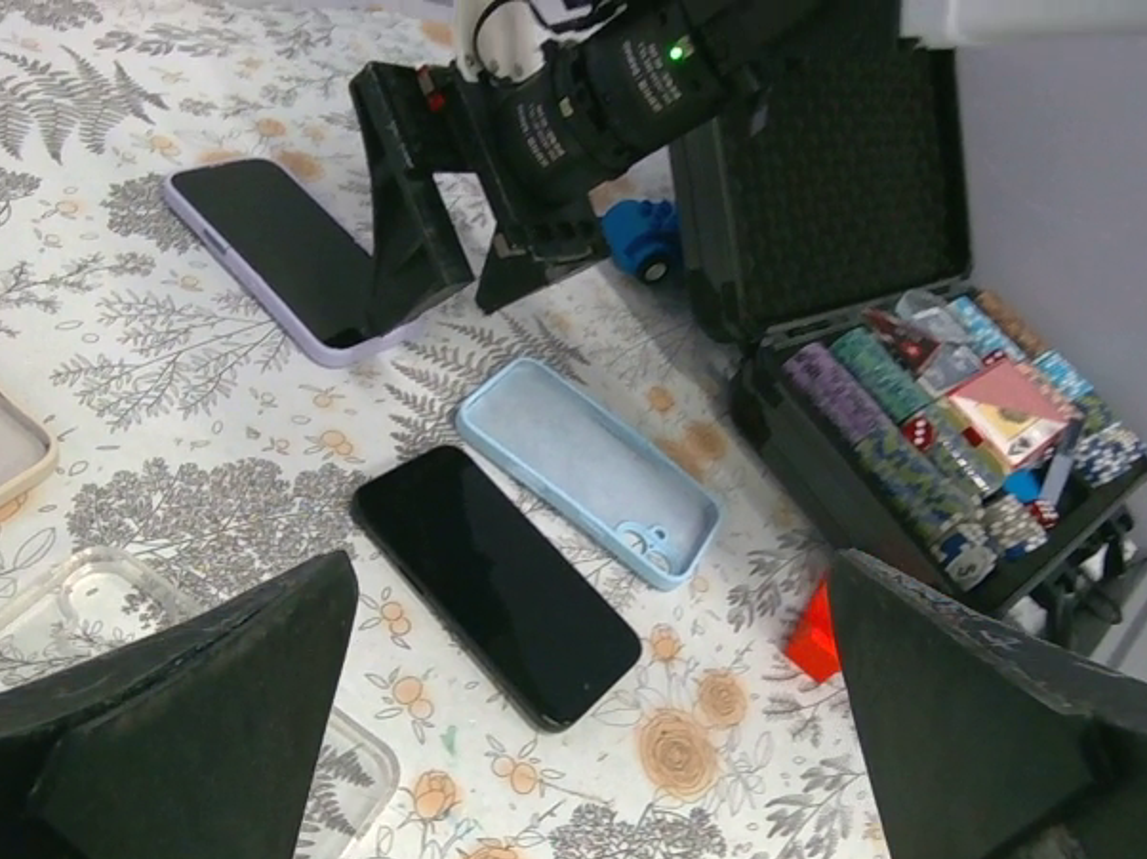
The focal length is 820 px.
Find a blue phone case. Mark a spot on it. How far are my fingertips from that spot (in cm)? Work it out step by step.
Where the fingertips would meet: at (582, 569), depth ≈ 14.9 cm
Blue phone case: at (532, 423), depth ≈ 46.2 cm
Ahead = object depth − fingertip depth = 46.2 − 14.9 = 31.3 cm
Right of the fingertips ≈ -3.3 cm
Down from the fingertips ≈ -4.2 cm
Total distance = √(ahead² + right² + down²) = √(31.3² + (-3.3)² + (-4.2)²) = 31.8 cm
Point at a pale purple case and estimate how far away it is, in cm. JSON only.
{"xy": [330, 357], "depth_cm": 42.2}
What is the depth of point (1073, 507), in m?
0.557
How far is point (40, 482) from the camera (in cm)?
33.1
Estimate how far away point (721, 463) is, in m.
0.513
